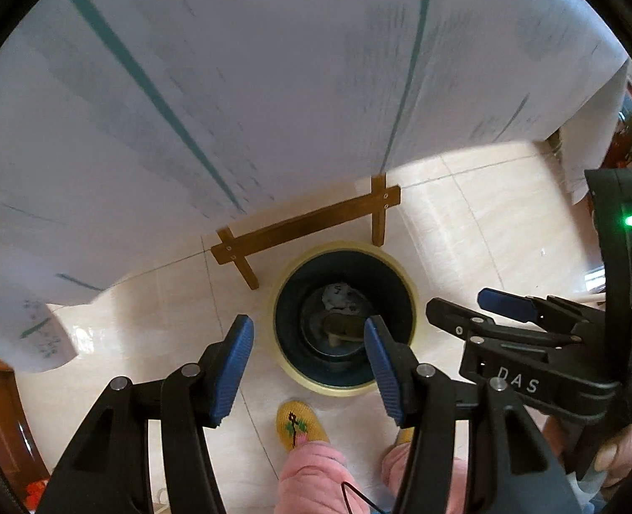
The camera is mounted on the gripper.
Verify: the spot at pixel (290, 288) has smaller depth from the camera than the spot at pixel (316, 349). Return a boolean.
True
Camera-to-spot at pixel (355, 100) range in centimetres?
About 7.3cm.
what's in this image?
A top-down view of black grippers with blue tips around a round bin with a dark inside, with a hanging pale cloth, a wooden stand and someone's pink-clad legs in yellow slippers.
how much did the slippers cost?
can't tell from a photo
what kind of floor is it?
It's a shiny, light beige tiled floor.
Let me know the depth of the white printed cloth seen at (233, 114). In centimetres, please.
About 6.3cm.
